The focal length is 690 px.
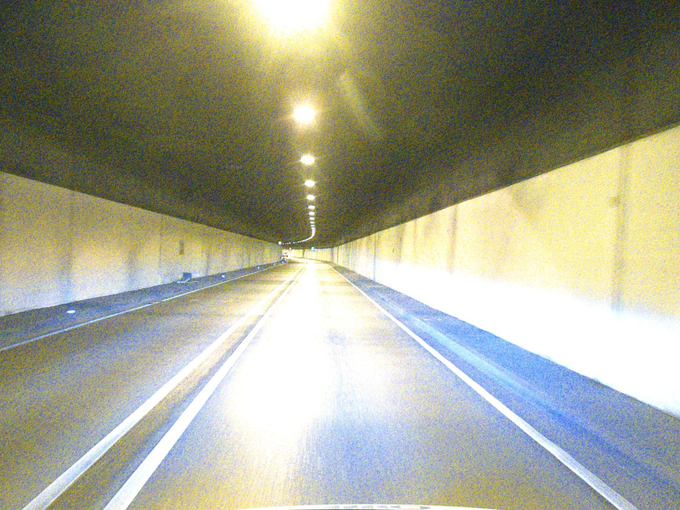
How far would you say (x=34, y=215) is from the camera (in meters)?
14.9

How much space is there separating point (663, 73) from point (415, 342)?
7170 mm

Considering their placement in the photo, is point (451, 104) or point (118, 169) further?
point (118, 169)

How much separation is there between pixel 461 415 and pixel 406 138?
14.2 m

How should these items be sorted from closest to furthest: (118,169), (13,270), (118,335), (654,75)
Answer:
(654,75)
(118,335)
(13,270)
(118,169)

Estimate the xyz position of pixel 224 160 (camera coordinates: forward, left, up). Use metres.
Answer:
(25.71, 4.33, 3.36)

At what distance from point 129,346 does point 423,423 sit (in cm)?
665

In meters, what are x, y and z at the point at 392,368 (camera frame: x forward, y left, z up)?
(9.90, -0.76, -1.55)

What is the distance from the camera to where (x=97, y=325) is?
48.2ft

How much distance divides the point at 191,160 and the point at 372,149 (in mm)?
7469

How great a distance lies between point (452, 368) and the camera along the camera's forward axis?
32.4 ft

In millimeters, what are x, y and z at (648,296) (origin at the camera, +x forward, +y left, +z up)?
(7013, -3156, -402)

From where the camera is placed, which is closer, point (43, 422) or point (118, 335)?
point (43, 422)

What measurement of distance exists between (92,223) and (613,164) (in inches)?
576

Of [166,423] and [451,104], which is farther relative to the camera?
[451,104]

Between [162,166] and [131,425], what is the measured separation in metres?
21.4

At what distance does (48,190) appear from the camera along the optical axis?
15578mm

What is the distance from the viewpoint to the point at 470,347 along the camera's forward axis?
36.7 ft

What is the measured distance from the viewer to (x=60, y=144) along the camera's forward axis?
16.1 m

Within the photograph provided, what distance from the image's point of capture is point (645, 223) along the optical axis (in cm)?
710

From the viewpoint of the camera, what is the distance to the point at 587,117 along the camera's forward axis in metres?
8.85

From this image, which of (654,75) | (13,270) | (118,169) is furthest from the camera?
(118,169)

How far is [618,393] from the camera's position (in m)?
7.55
